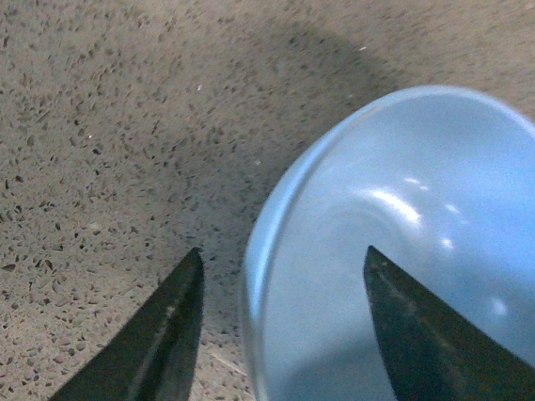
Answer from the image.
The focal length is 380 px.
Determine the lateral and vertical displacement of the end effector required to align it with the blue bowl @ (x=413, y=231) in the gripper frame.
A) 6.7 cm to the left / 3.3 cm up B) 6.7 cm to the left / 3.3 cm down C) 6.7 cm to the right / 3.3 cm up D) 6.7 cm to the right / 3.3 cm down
D
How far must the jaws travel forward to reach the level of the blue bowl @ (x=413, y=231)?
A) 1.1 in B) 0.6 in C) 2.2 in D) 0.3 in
C
